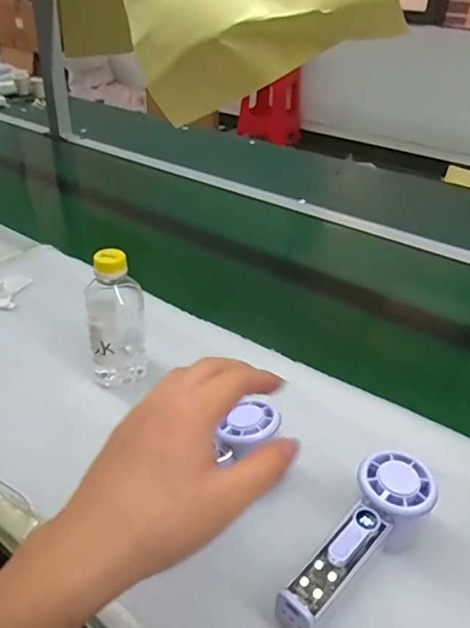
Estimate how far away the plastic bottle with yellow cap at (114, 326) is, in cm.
53.2
